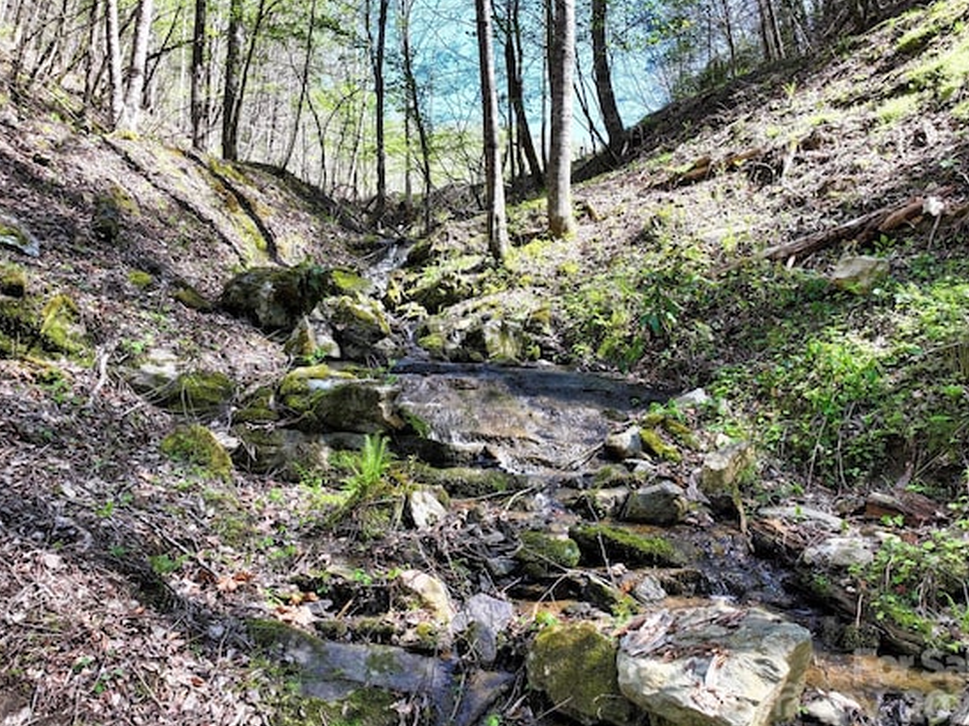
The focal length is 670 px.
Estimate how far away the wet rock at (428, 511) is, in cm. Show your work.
Endpoints: (404, 508), (447, 508)
Real span ~ 30.6 cm
Span in the image = 447 - 404 = 43 px
Depth = focal length * real span / span in the image = 670 * 30.6 / 43 = 476.8 cm
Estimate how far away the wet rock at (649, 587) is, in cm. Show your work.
Endpoints: (631, 591), (666, 592)
Real span ~ 21.4 cm
Span in the image = sqrt((666 - 631)**2 + (592 - 591)**2) = 35 px
Depth = focal length * real span / span in the image = 670 * 21.4 / 35 = 409.7 cm
